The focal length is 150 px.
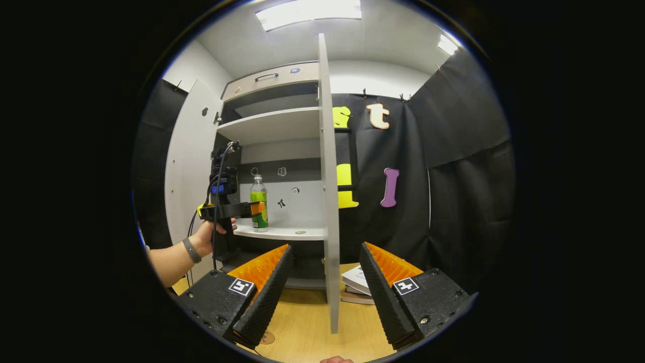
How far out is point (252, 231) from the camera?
50.6 centimetres

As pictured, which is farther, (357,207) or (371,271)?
(357,207)

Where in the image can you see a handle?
(258, 78)

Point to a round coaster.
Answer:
(267,337)

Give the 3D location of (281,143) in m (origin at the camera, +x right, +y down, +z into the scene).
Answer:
(-0.217, -0.298, 0.740)

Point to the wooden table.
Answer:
[312, 322]

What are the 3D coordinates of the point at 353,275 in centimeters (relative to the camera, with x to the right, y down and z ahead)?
(11.2, 33.4, 46.3)

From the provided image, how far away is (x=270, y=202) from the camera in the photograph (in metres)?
0.756

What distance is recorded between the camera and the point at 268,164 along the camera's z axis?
2.458ft

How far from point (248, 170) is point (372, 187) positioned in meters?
0.749

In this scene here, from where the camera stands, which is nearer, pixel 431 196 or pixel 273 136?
pixel 273 136

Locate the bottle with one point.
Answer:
[259,202]

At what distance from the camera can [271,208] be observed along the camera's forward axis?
2.486 feet

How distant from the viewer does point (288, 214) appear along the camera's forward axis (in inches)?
29.88

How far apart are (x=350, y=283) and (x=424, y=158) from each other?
1.066 meters

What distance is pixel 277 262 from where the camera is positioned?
0.113 m

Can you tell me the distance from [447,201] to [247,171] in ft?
4.223

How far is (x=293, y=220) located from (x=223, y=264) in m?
0.452

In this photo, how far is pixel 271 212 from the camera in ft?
2.491

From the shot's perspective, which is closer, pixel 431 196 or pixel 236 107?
pixel 236 107

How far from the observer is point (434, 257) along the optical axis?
2.742 feet
